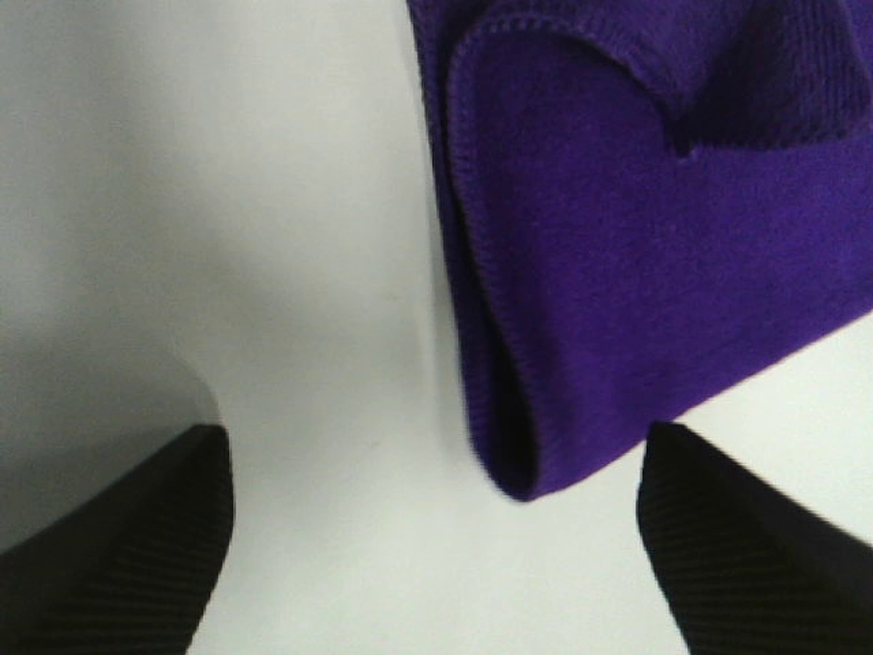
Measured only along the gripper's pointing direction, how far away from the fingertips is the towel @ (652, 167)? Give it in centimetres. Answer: Around 6.7 centimetres forward.
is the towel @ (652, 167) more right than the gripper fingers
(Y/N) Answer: Y
